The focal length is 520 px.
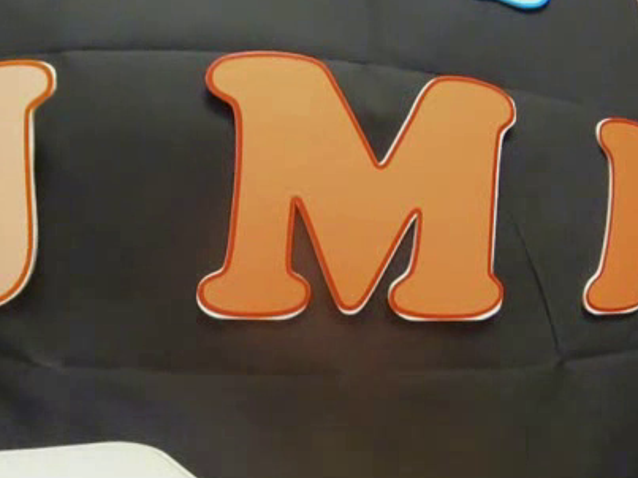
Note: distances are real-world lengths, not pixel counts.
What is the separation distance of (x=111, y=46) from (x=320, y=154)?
0.268m

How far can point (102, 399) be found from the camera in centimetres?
53.4

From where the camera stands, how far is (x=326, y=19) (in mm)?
549

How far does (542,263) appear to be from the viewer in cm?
63.9

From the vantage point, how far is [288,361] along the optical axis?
57.4 cm

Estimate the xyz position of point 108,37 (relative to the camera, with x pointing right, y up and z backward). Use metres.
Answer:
(-0.218, 0.264, -0.493)

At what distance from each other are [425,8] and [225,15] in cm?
25.1

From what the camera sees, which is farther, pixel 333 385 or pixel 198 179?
pixel 333 385

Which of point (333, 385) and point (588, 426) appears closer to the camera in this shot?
point (333, 385)

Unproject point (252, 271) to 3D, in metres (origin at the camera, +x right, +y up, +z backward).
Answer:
(-0.071, -0.040, -0.545)

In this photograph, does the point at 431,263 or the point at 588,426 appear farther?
the point at 588,426

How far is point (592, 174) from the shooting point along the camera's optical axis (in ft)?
2.119

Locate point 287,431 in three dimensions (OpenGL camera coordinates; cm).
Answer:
(-2.9, -26.9, -58.9)

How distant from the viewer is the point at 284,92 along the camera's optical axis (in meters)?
0.533

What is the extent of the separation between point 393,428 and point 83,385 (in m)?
0.402

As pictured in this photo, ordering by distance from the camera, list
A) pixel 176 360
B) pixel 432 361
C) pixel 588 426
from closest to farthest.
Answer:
1. pixel 176 360
2. pixel 432 361
3. pixel 588 426

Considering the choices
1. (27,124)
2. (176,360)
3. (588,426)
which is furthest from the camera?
(588,426)

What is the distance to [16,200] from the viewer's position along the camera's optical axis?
0.479 m

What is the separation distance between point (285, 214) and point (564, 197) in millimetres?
389

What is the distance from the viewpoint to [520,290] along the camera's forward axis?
2.083 feet

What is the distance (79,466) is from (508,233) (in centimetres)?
56.0

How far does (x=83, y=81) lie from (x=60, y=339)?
1.114ft

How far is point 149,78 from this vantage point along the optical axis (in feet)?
1.657
